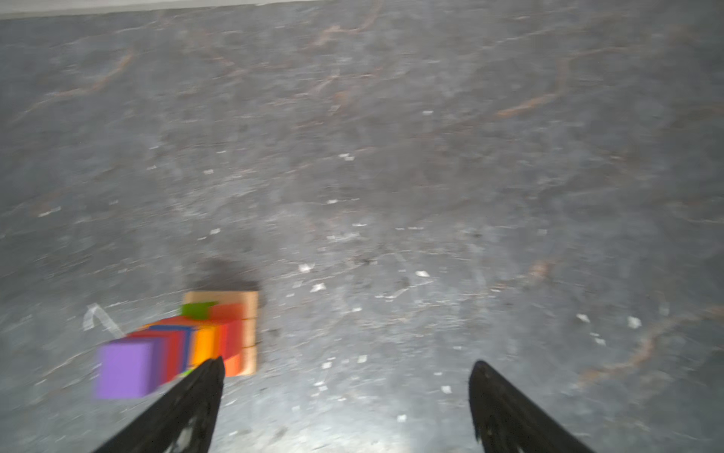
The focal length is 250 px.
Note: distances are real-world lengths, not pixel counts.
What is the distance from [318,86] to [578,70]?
31.1cm

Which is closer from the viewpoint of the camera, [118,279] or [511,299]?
[511,299]

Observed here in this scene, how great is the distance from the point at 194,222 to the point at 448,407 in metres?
0.325

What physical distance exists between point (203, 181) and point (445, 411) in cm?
34.8

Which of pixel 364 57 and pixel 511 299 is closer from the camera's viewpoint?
pixel 511 299

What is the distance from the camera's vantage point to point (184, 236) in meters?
0.290

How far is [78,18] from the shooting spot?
0.357 meters

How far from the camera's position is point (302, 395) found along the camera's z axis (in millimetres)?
252

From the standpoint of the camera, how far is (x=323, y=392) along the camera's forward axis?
0.825ft

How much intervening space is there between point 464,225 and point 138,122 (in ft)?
1.355

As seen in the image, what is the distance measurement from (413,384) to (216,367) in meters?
0.219

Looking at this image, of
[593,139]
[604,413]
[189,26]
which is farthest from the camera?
[189,26]

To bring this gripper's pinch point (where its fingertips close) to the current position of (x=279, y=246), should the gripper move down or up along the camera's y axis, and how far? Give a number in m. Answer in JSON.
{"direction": "up", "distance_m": 0.030}

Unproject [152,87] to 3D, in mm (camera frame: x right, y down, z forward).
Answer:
(-252, -170, 328)

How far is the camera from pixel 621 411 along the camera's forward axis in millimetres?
236

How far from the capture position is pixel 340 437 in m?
0.243

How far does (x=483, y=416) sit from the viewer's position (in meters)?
0.084

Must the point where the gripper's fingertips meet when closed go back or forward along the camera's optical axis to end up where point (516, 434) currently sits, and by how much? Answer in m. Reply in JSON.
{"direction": "back", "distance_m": 0.026}

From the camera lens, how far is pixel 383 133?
29.9 cm

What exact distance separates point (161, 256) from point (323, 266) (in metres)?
0.184

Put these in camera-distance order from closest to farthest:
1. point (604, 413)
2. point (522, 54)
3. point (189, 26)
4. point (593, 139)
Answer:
point (604, 413) → point (593, 139) → point (522, 54) → point (189, 26)

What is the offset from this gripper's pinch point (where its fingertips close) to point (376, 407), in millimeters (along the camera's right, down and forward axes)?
(30, 115, 152)

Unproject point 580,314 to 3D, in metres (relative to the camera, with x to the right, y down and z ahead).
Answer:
(0.234, 0.082, 0.253)

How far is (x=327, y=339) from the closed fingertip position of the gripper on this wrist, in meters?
0.177

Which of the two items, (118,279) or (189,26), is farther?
(189,26)

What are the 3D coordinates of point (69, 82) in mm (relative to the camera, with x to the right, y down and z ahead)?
(-371, -182, 338)

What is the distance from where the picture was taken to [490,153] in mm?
287
